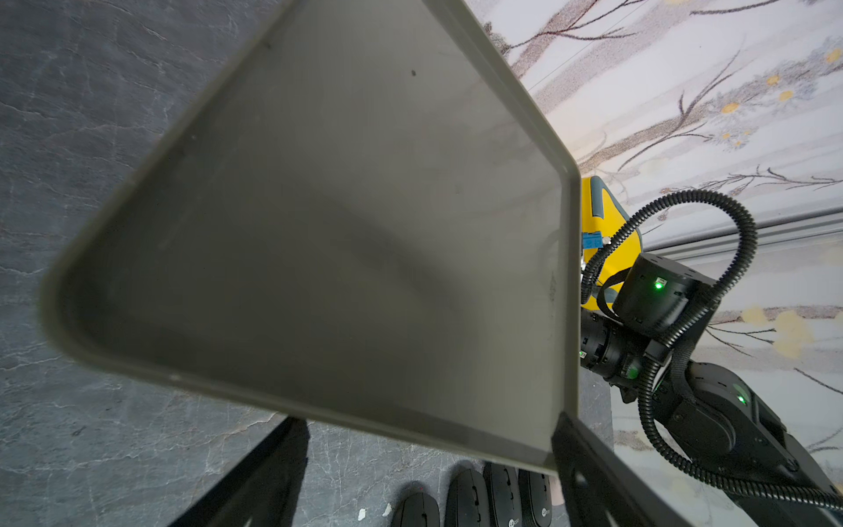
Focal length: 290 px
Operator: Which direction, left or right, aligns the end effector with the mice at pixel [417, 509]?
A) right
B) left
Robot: B
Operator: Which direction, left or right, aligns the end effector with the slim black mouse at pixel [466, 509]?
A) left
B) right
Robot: B
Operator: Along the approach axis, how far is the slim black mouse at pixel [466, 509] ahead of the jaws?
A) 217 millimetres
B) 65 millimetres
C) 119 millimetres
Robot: C
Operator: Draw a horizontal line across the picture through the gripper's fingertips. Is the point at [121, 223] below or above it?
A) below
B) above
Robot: B
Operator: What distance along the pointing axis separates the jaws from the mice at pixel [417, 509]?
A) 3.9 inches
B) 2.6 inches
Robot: A
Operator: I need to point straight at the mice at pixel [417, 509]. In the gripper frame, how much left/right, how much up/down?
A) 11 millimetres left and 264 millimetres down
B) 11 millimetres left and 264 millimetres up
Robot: A
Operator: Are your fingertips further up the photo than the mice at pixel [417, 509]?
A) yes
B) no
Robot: A
